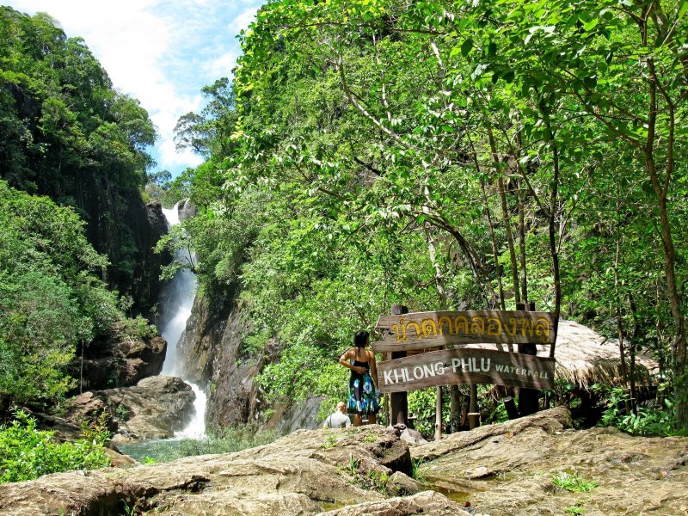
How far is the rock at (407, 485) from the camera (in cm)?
387.7
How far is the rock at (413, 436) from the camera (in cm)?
688.7
